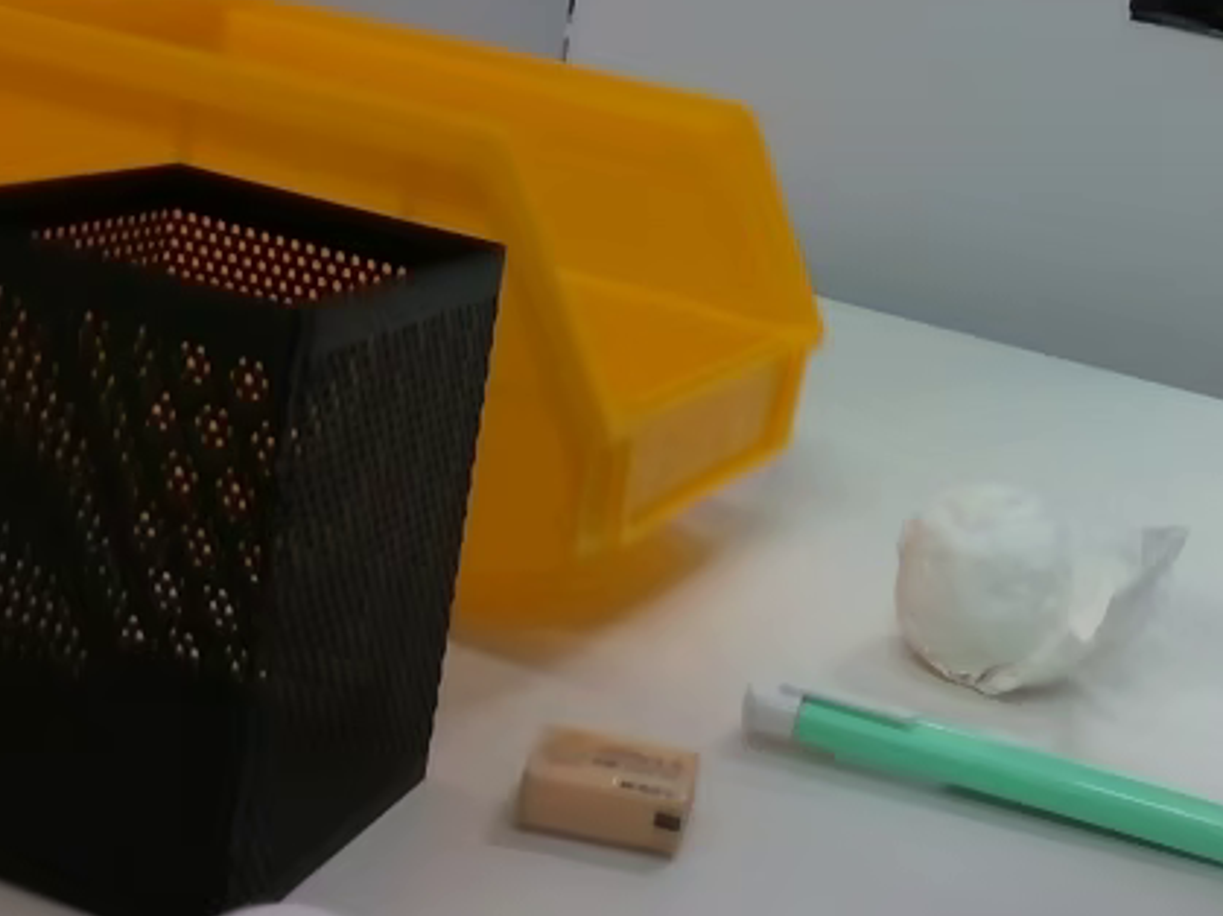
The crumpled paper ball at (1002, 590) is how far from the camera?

Somewhere near 419 mm.

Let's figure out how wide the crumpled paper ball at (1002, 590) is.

56 mm, roughly.

